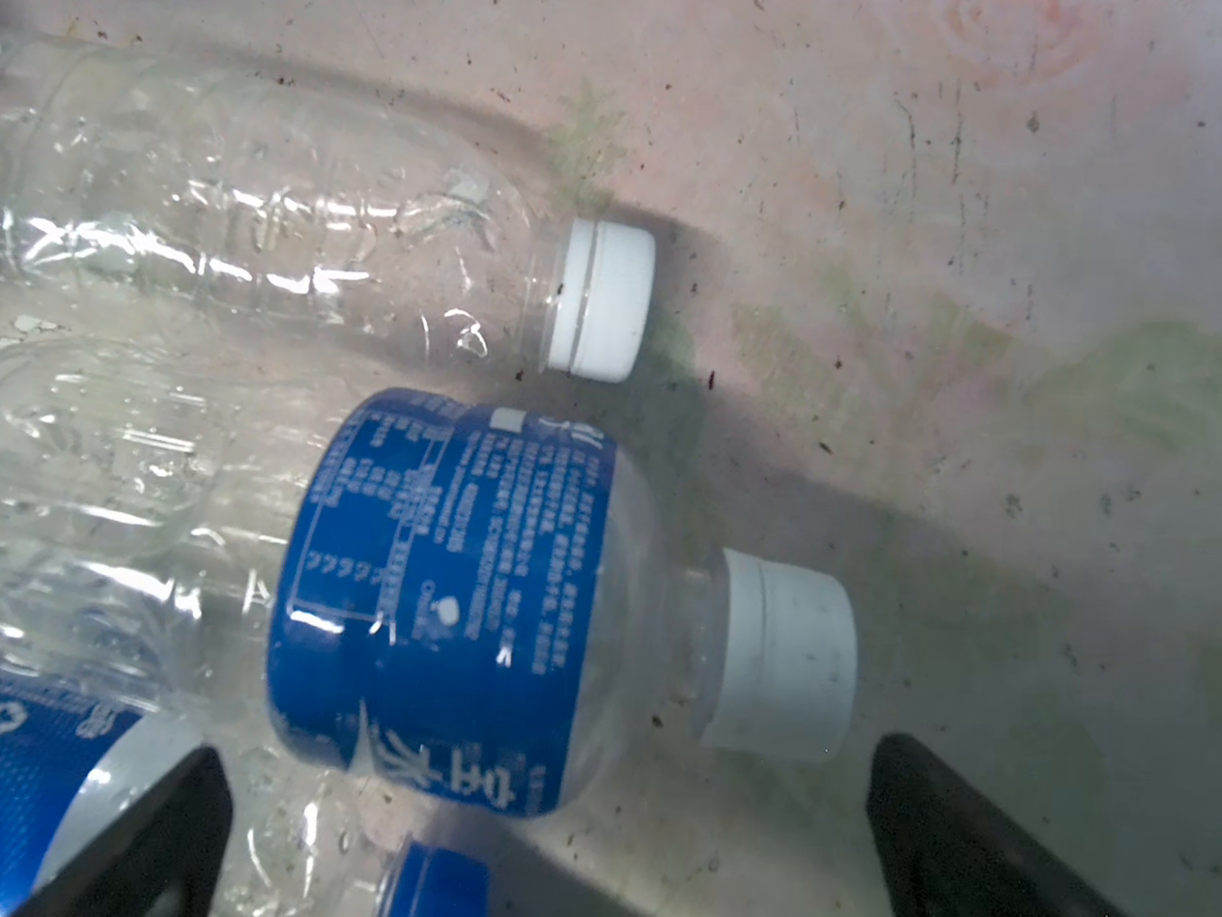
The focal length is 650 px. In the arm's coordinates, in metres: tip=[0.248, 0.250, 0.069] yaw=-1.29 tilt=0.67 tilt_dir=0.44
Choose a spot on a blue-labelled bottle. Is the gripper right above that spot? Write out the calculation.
Blue-labelled bottle: pixel (452, 599)
Going straight down, the gripper lands at: (535, 777)
Gap right in the image: about -0.011 m
Gap up in the image: about 0.024 m
Image right, in the arm's axes = (cos(yaw), sin(yaw)) = (cos(-1.29), sin(-1.29)) = (0.277, -0.961)
Image up, in the arm's axes = (-sin(yaw), cos(yaw)) = (0.961, 0.277)
Move = gap right * image right + gap up * image up = -0.011 * (0.277, -0.961) + 0.024 * (0.961, 0.277) = (0.020, 0.017) m
Target = tip + move = (0.248, 0.250) + (0.020, 0.017) = (0.268, 0.267) m
Distance to move = sqrt(0.020^2 + 0.017^2) = 0.026 m
Lined up (within 0.02 m)? 0.026 >= 0.02, so no
